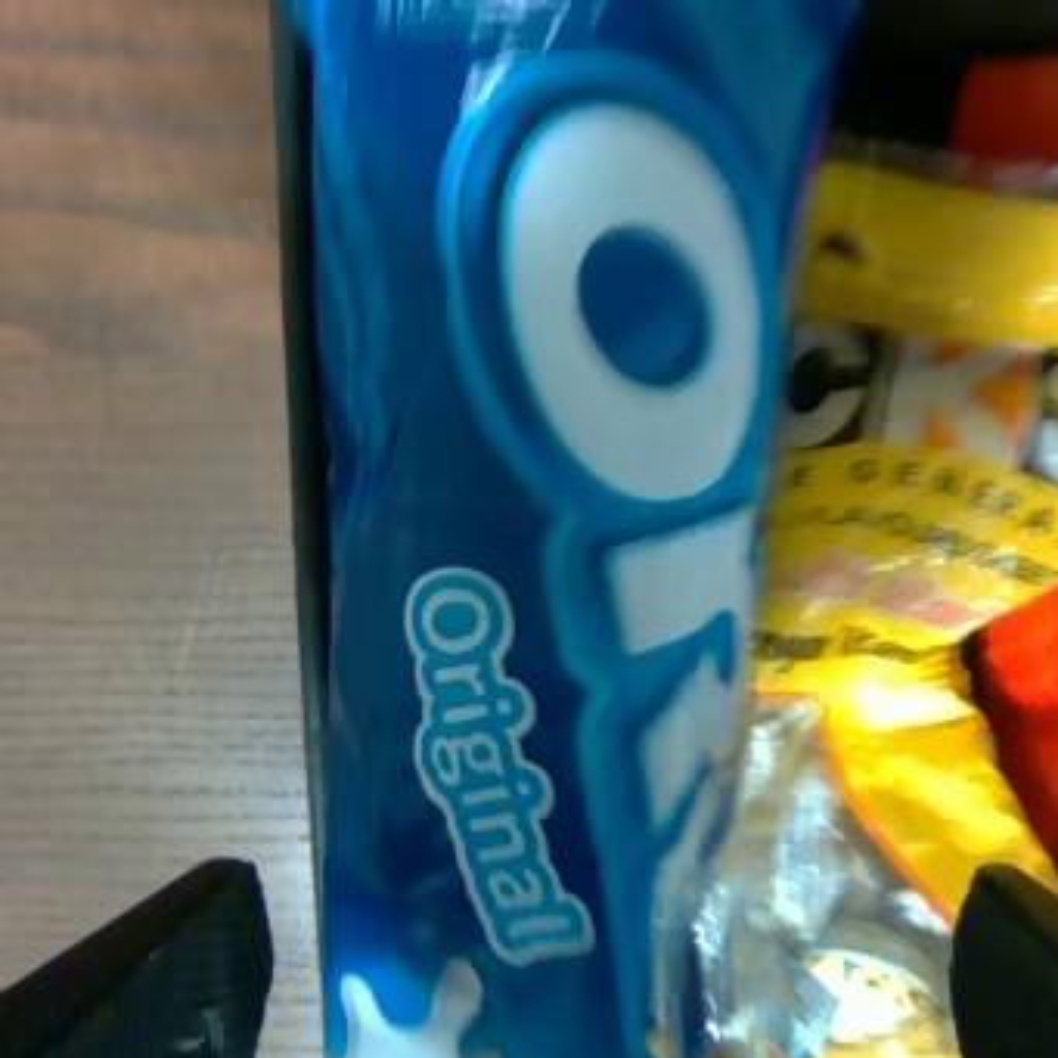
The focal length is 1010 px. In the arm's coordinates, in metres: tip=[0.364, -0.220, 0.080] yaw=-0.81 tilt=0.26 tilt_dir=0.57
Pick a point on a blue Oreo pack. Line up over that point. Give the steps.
Blue Oreo pack: at (566, 141)
Going straight down, the gripper lands at: (593, 916)
Error right in the picture ≈ -0.003 m
Error up in the picture ≈ 0.069 m
Picture right, in the arm's axes = (cos(yaw), sin(yaw)) = (cos(-0.81), sin(-0.81)) = (0.689, -0.724)
Picture up, in the arm's axes = (-sin(yaw), cos(yaw)) = (0.724, 0.689)
Move = error right · picture right + error up · picture up = -0.003 · (0.689, -0.724) + 0.069 · (0.724, 0.689) = (0.048, 0.050) m
Target = tip + move = (0.364, -0.220) + (0.048, 0.050) = (0.412, -0.170) m
Length of the move = √(0.048² + 0.050²) = 0.069 m
Lined up before the move (within 0.02 m)? 0.069 ≥ 0.02, so no
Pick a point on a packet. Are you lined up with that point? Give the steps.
Packet: at (1053, 345)
Going straight down, the gripper lands at: (593, 916)
Error right in the picture ≈ 0.055 m
Error up in the picture ≈ 0.054 m
Picture right, in the arm's axes = (cos(yaw), sin(yaw)) = (cos(-0.81), sin(-0.81)) = (0.689, -0.724)
Picture up, in the arm's axes = (-sin(yaw), cos(yaw)) = (0.724, 0.689)
Move = error right · picture right + error up · picture up = 0.055 · (0.689, -0.724) + 0.054 · (0.724, 0.689) = (0.077, -0.003) m
Target = tip + move = (0.364, -0.220) + (0.077, -0.003) = (0.441, -0.223) m
Length of the move = √(0.077² + (-0.003)²) = 0.077 m
Lined up (within 0.02 m)? 0.077 ≥ 0.02, so no
